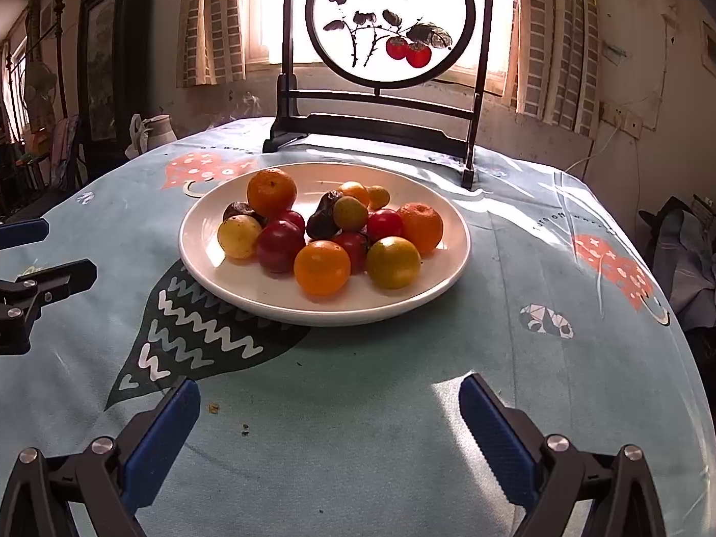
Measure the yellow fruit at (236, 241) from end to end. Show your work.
True span ~ 3.7 cm
Endpoints: (232, 259), (243, 214)
Span in the image = sqrt((243 - 232)**2 + (259 - 214)**2) = 46 px
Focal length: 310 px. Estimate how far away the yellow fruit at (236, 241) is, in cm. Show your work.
Depth = focal length * true span / span in the image = 310 * 3.7 / 46 = 24.9 cm
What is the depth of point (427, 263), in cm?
25.6
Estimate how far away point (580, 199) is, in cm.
41.2
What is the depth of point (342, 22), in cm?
39.8
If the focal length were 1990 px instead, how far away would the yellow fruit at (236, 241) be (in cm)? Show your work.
Depth = focal length * true span / span in the image = 1990 * 3.7 / 46 = 160.1 cm
